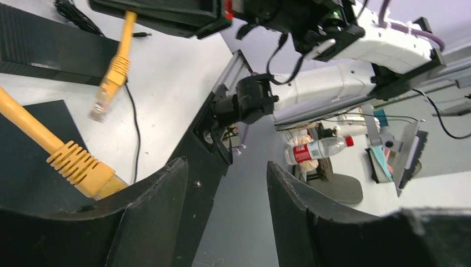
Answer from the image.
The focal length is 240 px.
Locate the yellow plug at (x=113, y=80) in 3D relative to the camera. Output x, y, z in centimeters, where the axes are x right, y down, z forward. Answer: [-6.8, -3.1, 13.5]
